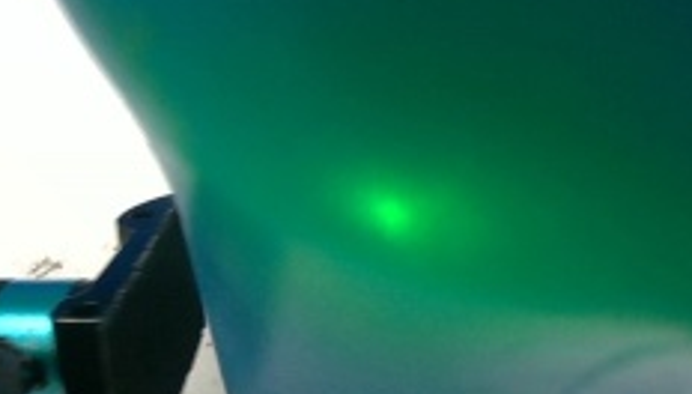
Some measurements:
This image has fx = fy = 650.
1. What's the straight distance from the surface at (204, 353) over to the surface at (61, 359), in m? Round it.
0.11
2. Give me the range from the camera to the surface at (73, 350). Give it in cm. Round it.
7
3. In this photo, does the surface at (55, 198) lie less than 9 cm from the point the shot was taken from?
no
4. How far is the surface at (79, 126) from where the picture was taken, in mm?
222
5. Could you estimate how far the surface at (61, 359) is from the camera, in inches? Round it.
3
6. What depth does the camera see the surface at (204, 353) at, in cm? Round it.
17
